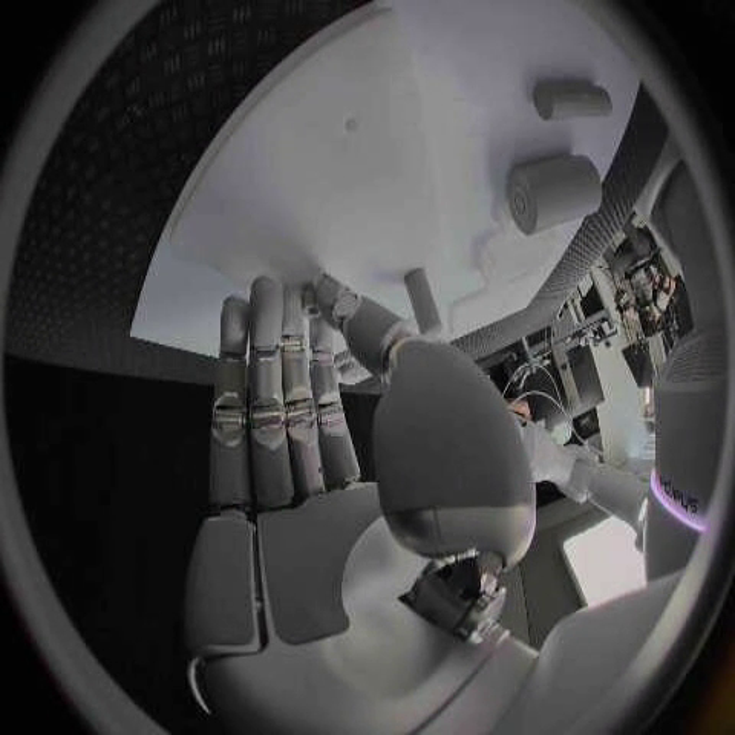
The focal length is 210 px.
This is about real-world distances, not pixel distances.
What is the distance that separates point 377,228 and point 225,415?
10.4cm

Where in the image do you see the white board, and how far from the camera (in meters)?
(385, 170), 0.073 meters

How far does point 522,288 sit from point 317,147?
286 mm

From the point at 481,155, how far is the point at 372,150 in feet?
0.181

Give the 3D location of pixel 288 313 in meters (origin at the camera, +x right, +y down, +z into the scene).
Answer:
(-0.041, -0.023, 0.106)

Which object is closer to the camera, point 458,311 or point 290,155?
point 290,155

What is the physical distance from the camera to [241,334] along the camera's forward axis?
9.0 cm

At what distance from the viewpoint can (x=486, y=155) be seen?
0.071 meters

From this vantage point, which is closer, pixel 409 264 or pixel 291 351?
pixel 291 351

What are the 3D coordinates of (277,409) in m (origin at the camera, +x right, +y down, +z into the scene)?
(-0.038, 0.016, 0.087)

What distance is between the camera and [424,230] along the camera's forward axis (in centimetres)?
11.0

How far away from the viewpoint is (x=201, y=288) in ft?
0.310

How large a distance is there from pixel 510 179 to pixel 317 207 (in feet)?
0.341

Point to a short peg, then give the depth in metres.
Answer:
(423, 296), 0.122 metres

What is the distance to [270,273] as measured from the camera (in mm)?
105

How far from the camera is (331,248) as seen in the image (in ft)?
0.343

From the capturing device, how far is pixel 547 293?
0.285 metres

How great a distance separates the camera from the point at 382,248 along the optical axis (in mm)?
115

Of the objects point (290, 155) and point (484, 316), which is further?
point (484, 316)
